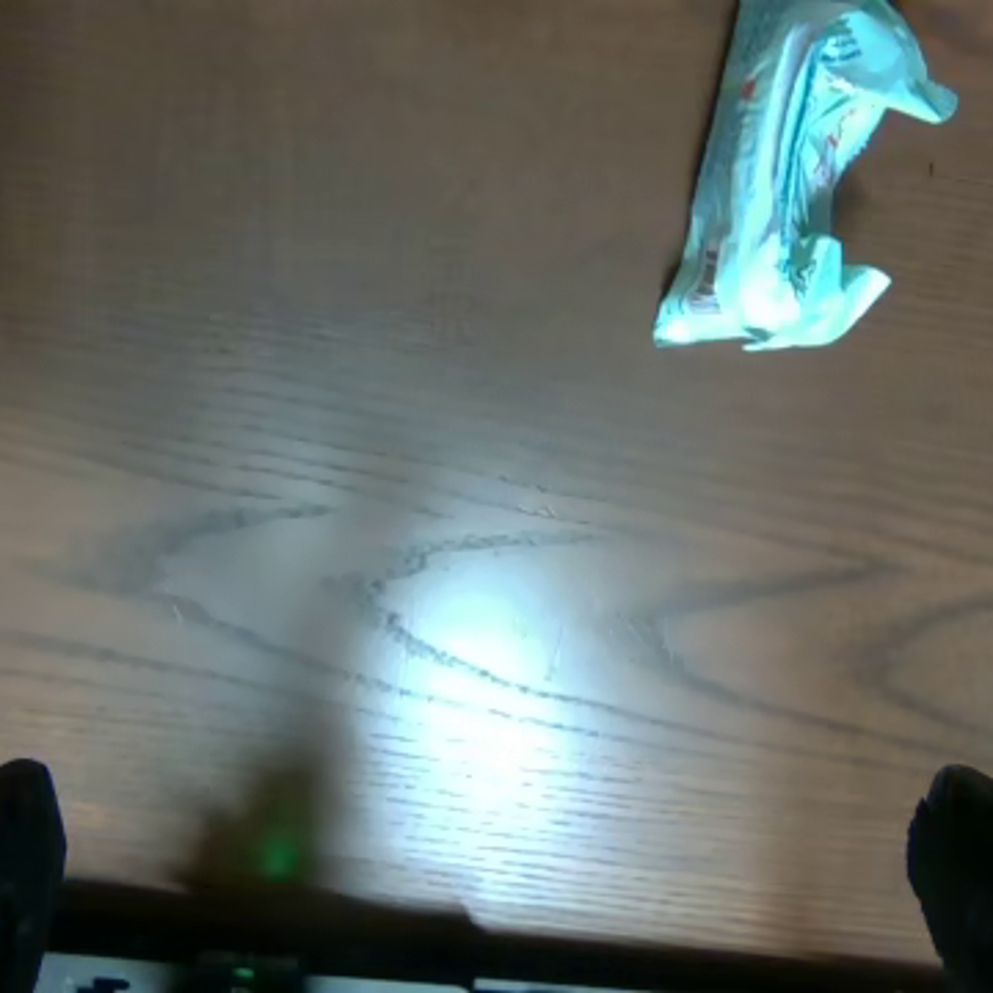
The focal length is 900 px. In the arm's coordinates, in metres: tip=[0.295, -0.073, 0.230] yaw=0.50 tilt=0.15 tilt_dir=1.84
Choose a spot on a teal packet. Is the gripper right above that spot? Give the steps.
Teal packet: at (826, 67)
Spot straight below the gripper: (458, 388)
Gap right in the picture ≈ 0.101 m
Gap up in the picture ≈ 0.101 m
Picture right, in the arm's axes = (cos(yaw), sin(yaw)) = (cos(0.50), sin(0.50)) = (0.878, 0.479)
Picture up, in the arm's axes = (-sin(yaw), cos(yaw)) = (-0.479, 0.878)
Move = gap right * picture right + gap up * picture up = 0.101 * (0.878, 0.479) + 0.101 * (-0.479, 0.878) = (0.040, 0.137) m
Goal = tip + move = (0.295, -0.073) + (0.040, 0.137) = (0.335, 0.064) m
Length of the move = sqrt(0.040^2 + 0.137^2) = 0.143 m
Lined up (within 0.02 m)? 0.143 >= 0.02, so no
